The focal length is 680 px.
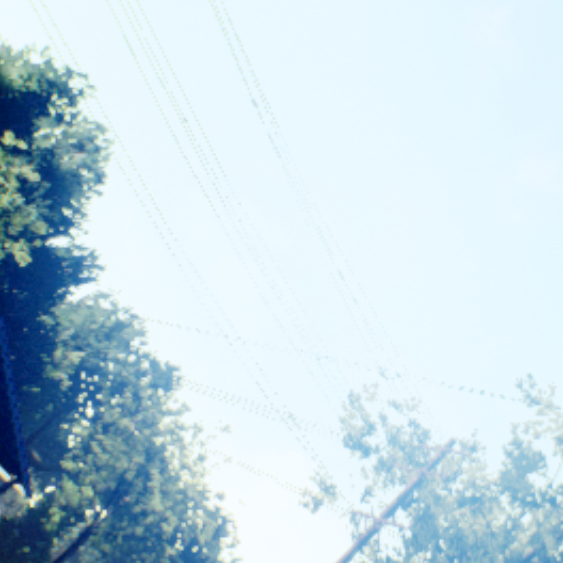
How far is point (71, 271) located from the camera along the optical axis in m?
79.9

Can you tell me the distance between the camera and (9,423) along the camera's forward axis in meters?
24.2

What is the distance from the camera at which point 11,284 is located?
7193 cm

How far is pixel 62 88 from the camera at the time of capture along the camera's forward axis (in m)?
84.4

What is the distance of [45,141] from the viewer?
84234 millimetres

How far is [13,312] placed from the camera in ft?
222

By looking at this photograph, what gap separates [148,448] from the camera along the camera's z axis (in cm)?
6849
